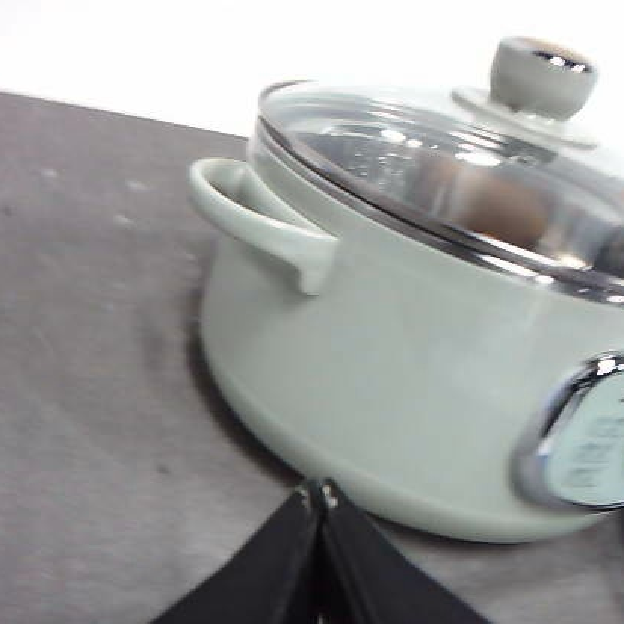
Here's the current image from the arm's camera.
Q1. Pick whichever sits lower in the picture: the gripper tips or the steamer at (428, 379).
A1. The gripper tips.

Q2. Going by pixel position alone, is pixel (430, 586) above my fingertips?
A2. No.

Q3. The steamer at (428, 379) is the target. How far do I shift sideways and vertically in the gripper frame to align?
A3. 0.040 metres right and 0.021 metres down.

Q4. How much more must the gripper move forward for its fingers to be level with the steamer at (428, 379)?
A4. ~0.115 metres.

